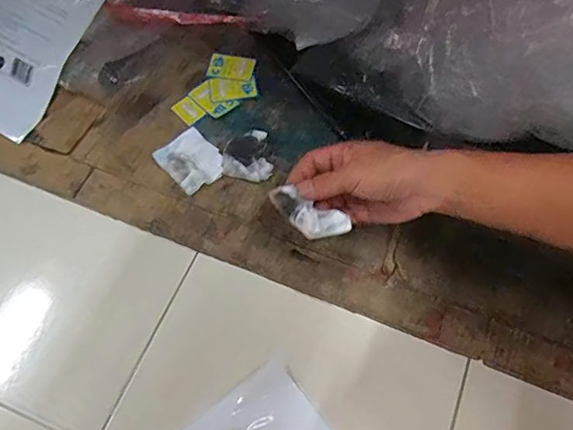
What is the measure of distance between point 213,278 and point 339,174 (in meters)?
0.185

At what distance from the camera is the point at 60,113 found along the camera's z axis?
630mm

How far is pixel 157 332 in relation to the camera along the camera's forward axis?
522 millimetres

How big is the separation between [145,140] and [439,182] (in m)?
0.364

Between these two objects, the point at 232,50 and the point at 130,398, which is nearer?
the point at 130,398

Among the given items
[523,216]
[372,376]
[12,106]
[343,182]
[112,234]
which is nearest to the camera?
[523,216]

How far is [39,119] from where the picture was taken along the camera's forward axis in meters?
0.627

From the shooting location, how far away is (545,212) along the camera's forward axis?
0.378 meters

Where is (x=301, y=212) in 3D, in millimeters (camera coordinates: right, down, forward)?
(14, -2, 470)

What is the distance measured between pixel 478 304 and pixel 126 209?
40.1 centimetres

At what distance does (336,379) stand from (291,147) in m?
0.273

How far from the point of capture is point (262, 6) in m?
0.672

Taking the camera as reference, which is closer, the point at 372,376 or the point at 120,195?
the point at 372,376

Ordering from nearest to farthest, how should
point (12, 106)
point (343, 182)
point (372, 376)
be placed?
point (343, 182) → point (372, 376) → point (12, 106)

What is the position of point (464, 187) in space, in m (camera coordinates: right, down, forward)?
(0.141, -0.022, 0.407)

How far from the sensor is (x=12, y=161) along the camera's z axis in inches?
24.29

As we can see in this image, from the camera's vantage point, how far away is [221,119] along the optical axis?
2.093ft

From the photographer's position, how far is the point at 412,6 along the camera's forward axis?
0.578 metres

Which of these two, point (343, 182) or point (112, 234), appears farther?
point (112, 234)

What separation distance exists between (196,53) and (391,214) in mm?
371

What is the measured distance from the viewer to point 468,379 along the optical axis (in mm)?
510

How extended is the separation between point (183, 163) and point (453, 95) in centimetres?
31.6

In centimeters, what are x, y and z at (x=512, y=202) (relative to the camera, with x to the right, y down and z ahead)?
(17.2, -1.0, 39.0)
